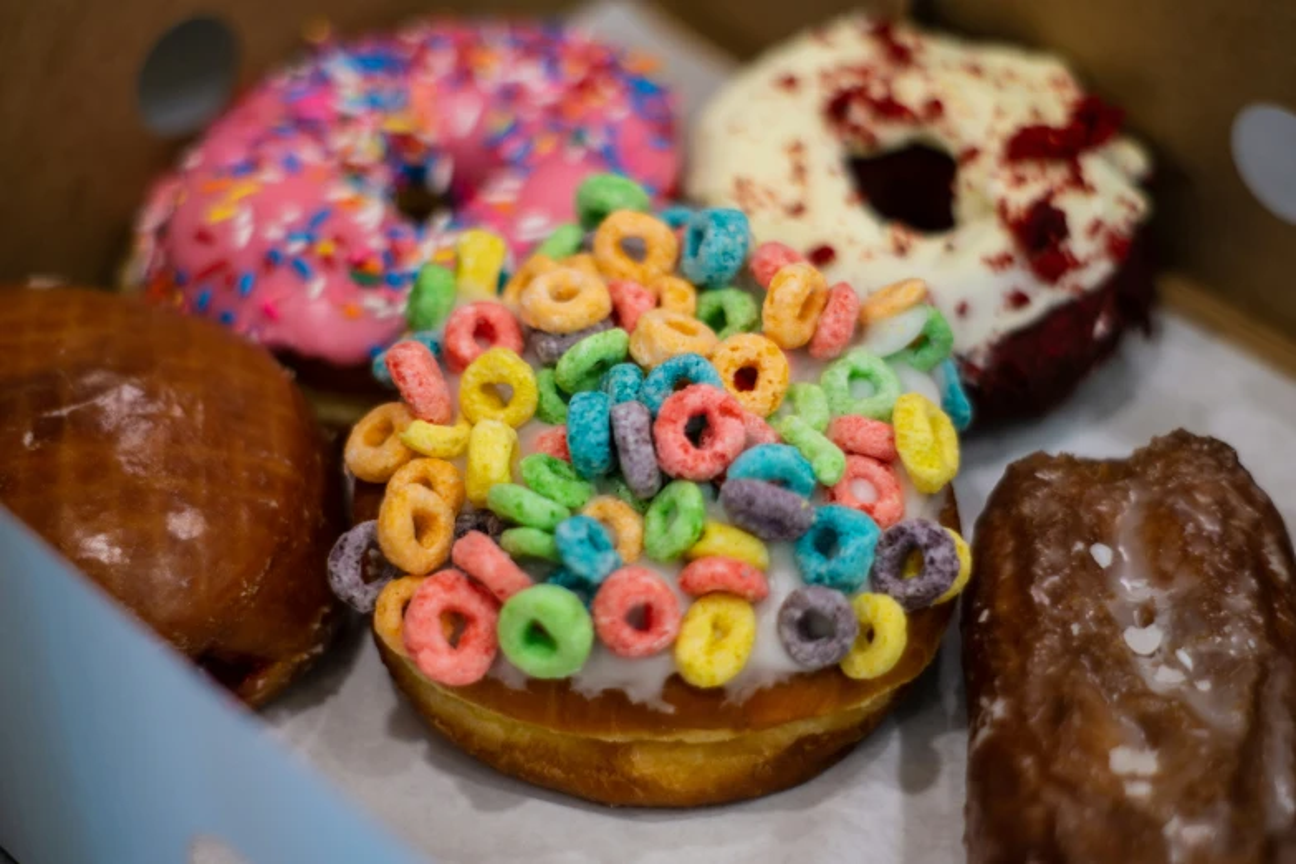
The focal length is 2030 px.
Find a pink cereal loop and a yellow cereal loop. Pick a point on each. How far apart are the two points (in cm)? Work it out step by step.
Pink cereal loop: pixel (436, 634), depth ≈ 27.9 cm
Yellow cereal loop: pixel (926, 442), depth ≈ 29.3 cm
Offset across the image ≈ 7.4 cm
Depth offset = 29.3 − 27.9 = 1.4 cm
Distance = √(offset across the image² + depth offset²) = √(7.4² + 1.4²) = 7.5 cm
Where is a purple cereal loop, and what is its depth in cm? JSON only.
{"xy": [767, 508], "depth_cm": 27.9}
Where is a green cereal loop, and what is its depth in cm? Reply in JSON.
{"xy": [545, 631], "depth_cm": 27.7}
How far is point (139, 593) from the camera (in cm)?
29.1
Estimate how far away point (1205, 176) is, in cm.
36.7
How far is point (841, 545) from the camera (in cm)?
28.3
